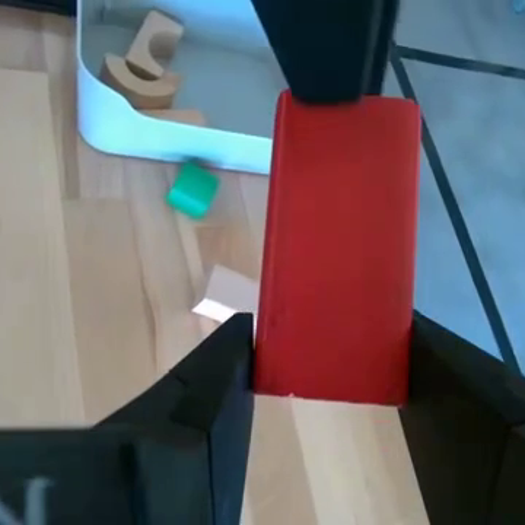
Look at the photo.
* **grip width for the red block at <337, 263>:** 28 millimetres.
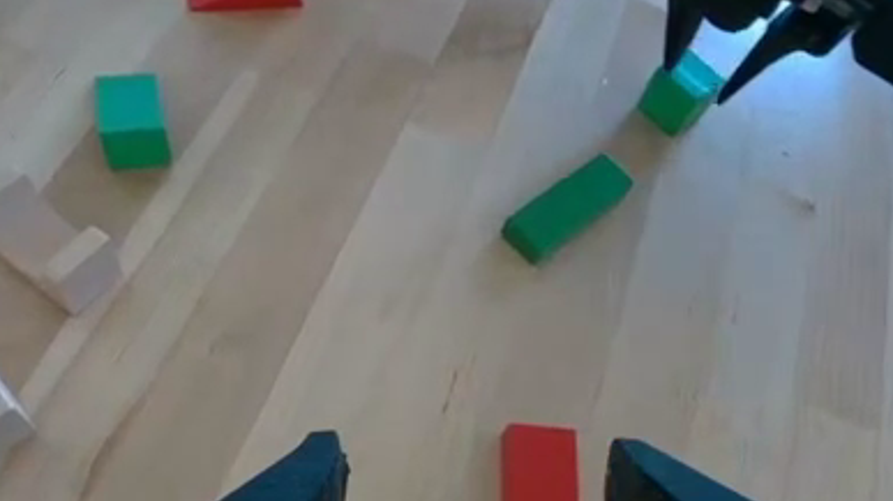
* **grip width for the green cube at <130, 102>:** 30 millimetres.
